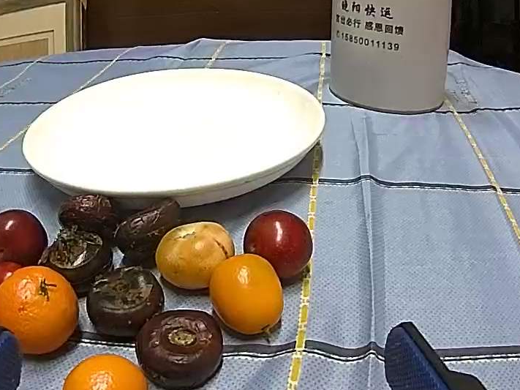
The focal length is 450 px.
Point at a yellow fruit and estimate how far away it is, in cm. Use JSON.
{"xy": [191, 249], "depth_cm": 23.6}
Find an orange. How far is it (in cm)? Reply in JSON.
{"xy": [106, 388], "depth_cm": 16.7}
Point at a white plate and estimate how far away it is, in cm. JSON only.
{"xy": [195, 137], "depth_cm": 40.5}
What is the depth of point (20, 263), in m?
0.26
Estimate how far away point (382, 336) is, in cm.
21.0
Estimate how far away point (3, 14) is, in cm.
125.2
